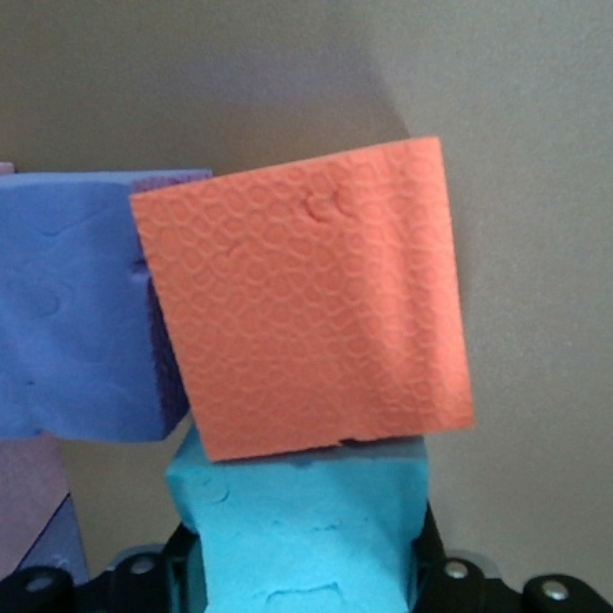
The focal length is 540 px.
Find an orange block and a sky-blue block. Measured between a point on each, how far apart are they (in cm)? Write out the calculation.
Orange block: pixel (305, 274), depth ≈ 10.3 cm
Sky-blue block: pixel (307, 533), depth ≈ 12.5 cm
Difference in the image plane ≈ 5.8 cm
Depth difference = 12.5 - 10.3 = 2.2 cm
Total distance = √(difference in the image plane² + depth difference²) = √(5.8² + 2.2²) = 6.2 cm
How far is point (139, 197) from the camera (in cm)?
10.1
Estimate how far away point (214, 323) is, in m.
0.107
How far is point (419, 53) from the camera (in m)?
0.144
